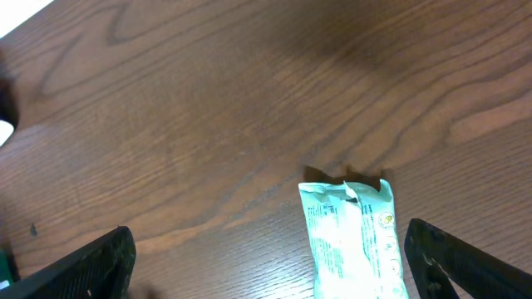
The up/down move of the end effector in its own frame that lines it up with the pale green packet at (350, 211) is 6.7cm down.
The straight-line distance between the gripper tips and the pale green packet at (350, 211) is 14.5cm.
